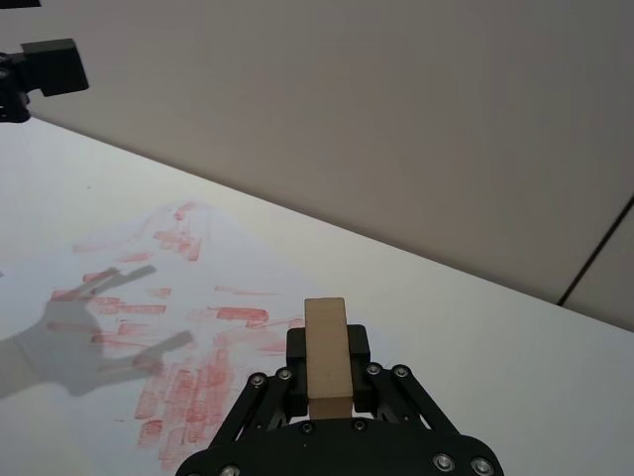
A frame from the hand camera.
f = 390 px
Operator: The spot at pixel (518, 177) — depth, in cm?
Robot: ~32.9 cm
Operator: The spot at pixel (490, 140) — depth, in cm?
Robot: ~32.3 cm
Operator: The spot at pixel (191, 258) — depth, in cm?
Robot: ~38.0 cm
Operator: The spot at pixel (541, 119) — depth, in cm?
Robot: ~29.6 cm
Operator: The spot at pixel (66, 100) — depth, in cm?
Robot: ~56.4 cm
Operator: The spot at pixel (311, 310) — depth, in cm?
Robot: ~16.4 cm
